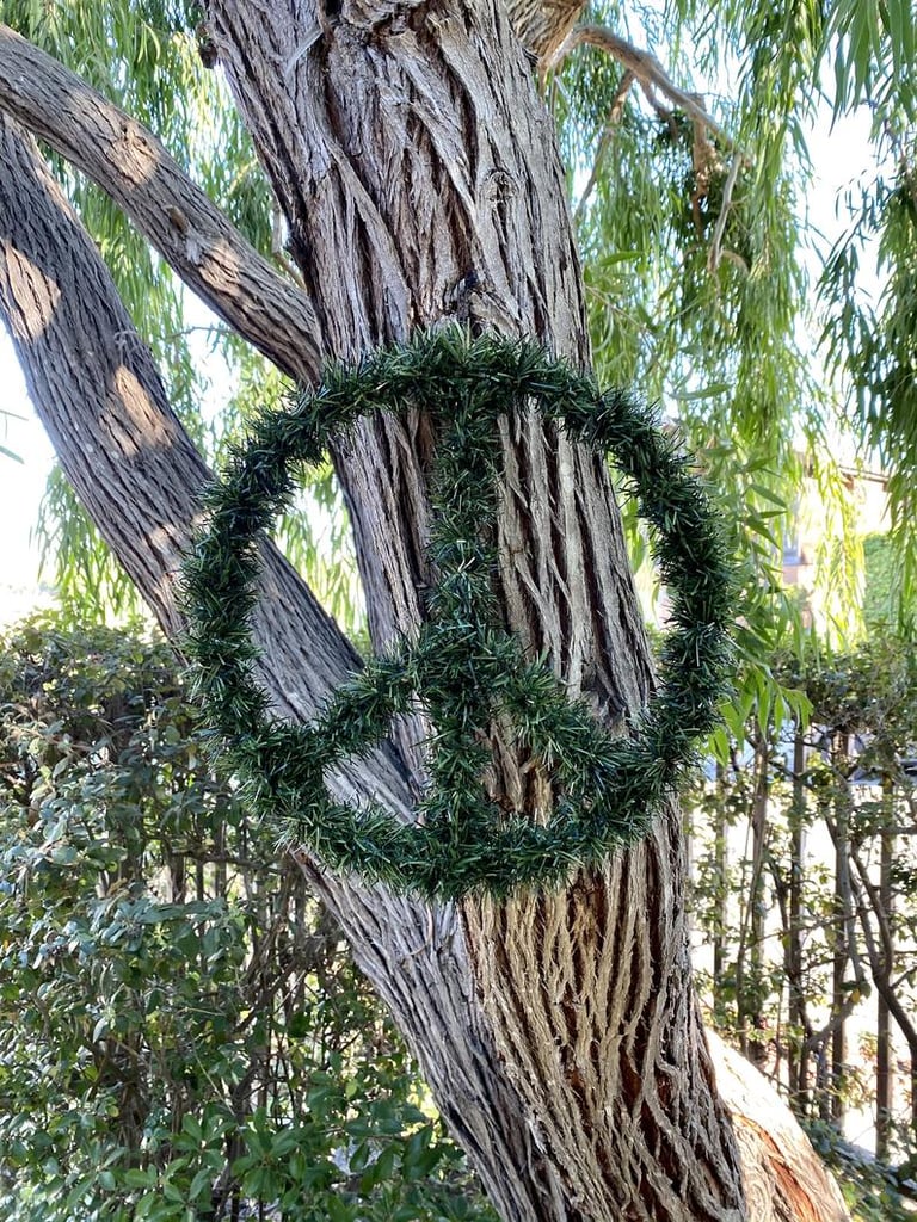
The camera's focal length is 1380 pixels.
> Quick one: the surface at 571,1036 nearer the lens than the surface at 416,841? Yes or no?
No.
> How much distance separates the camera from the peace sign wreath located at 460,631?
1.36 m.
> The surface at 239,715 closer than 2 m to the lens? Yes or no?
Yes.
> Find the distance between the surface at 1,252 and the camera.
1.92 m.
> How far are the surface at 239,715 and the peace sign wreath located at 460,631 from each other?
0.23 m.
